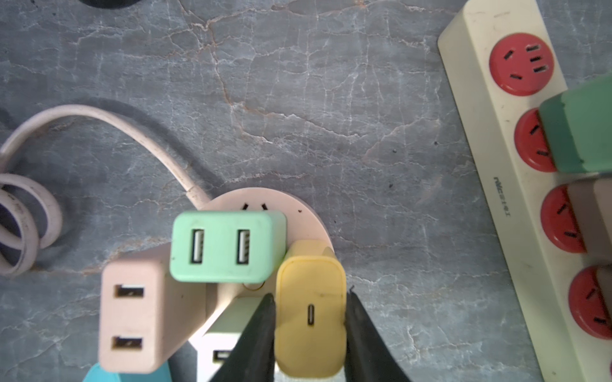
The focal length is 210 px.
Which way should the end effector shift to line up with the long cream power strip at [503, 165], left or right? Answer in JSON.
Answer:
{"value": "right"}
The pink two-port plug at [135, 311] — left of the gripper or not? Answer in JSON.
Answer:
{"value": true}
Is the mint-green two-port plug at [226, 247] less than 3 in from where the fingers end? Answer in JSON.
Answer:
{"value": true}
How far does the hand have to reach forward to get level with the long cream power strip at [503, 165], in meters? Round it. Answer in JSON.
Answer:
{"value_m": 0.07}
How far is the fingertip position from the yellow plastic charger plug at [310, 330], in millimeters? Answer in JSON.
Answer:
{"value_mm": 16}
